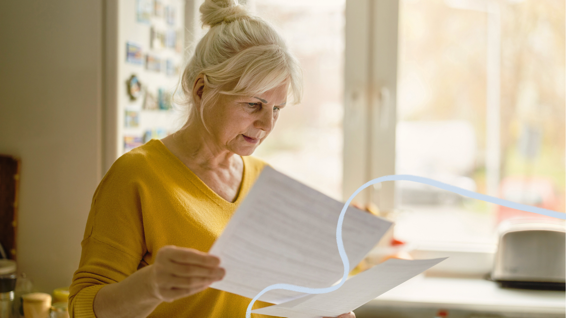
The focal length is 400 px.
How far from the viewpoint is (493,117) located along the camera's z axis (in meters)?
1.51

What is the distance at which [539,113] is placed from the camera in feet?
4.87

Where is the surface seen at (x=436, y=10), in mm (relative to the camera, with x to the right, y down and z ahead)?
(573, -555, 1496)

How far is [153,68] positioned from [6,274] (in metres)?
0.71

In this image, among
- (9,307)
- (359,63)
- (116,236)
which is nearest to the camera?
(116,236)

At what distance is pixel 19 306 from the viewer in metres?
1.07

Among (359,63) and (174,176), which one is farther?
(359,63)

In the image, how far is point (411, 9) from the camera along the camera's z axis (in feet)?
4.87

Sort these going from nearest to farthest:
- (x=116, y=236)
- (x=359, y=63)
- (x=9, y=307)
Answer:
(x=116, y=236) < (x=9, y=307) < (x=359, y=63)

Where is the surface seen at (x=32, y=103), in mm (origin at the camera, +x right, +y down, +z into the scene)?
(-698, -154, 1116)

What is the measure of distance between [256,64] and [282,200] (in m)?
0.35

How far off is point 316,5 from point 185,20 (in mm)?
483

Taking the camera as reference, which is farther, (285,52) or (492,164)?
(492,164)

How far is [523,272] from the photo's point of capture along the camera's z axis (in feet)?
4.32

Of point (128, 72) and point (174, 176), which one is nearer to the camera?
point (174, 176)

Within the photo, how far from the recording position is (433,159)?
1539 millimetres

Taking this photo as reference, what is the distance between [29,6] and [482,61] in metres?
1.49

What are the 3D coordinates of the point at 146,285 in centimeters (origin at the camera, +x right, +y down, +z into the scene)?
(-18, 17, 53)

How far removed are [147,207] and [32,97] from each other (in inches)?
25.5

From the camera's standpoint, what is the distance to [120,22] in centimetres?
114

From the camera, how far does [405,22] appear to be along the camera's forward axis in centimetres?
148

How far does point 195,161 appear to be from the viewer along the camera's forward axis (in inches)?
33.4

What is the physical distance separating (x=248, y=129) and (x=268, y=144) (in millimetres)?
773
